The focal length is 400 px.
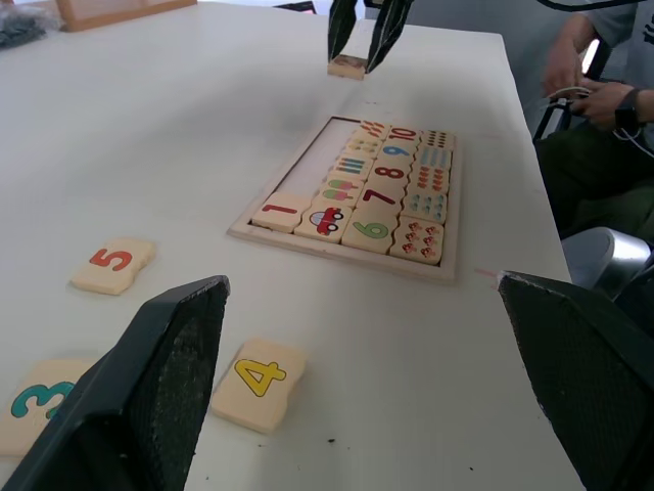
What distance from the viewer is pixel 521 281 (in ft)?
0.301

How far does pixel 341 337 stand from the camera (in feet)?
0.585

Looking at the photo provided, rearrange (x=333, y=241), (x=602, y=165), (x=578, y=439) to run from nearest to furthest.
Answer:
(x=578, y=439)
(x=333, y=241)
(x=602, y=165)

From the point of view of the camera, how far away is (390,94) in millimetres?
442

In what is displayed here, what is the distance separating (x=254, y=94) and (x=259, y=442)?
0.356 metres

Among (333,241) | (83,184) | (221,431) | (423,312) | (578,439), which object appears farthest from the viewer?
(83,184)

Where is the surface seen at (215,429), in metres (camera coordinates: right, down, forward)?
(-0.041, 0.066, 0.143)

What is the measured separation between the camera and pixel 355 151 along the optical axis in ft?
1.035

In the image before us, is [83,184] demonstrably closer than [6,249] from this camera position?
No

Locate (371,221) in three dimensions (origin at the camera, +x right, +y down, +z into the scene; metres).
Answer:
(0.026, -0.014, 0.243)

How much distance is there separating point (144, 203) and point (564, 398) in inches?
9.47

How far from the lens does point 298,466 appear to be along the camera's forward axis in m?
0.134

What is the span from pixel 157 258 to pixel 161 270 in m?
0.010

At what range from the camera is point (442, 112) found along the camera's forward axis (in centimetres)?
41.1

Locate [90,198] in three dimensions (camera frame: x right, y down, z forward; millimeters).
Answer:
(-148, -29, 247)

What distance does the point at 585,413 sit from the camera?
70 millimetres

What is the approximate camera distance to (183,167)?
28.5cm

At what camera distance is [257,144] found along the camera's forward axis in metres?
0.321

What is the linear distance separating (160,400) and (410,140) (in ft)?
1.028

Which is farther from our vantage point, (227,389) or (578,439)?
(227,389)

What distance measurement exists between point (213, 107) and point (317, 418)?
317 mm

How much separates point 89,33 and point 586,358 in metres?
0.717

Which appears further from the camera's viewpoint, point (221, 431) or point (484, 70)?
point (484, 70)
